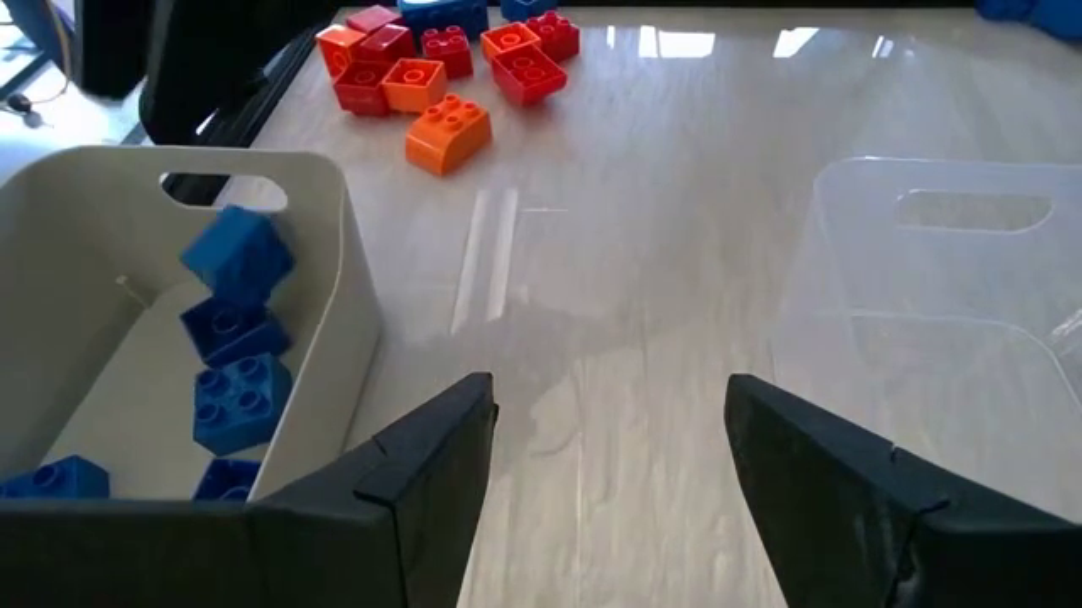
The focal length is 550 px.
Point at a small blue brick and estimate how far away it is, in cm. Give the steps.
Pixel: (239, 259)
Edge pixels: (212, 290), (272, 224)
Size in the image = √((272 − 212)² + (290 − 224)²) = 89 px
Actual size ≈ 3.6 cm
Depth = focal length × actual size / size in the image = 550 × 3.6 / 89 = 22.2 cm
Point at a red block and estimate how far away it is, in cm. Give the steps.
Pixel: (445, 48)
Edge pixels: (425, 57), (468, 48)
Size in the image = √((468 − 425)² + (57 − 48)²) = 44 px
Actual size ≈ 3.1 cm
Depth = focal length × actual size / size in the image = 550 × 3.1 / 44 = 38.8 cm
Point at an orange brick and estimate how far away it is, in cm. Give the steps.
Pixel: (448, 134)
Edge pixels: (413, 163), (481, 106)
Size in the image = √((481 − 413)² + (163 − 106)²) = 89 px
Actual size ≈ 5.3 cm
Depth = focal length × actual size / size in the image = 550 × 5.3 / 89 = 32.8 cm
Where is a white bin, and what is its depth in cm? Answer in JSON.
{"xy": [103, 363], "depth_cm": 25.2}
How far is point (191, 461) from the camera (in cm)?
22.4
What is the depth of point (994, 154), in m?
0.324
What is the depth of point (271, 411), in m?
0.215
